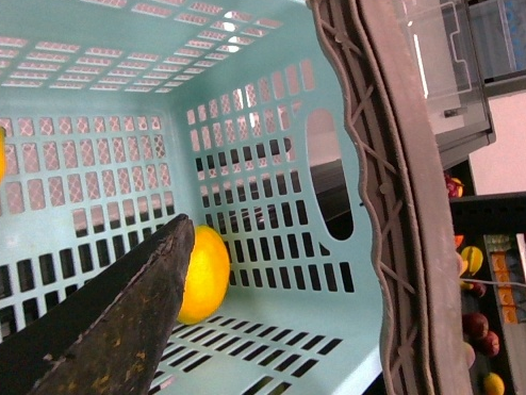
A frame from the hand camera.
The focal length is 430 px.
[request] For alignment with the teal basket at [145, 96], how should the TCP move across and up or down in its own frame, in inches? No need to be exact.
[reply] left by 7; down by 3
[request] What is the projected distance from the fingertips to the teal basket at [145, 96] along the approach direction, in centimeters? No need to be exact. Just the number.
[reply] 28
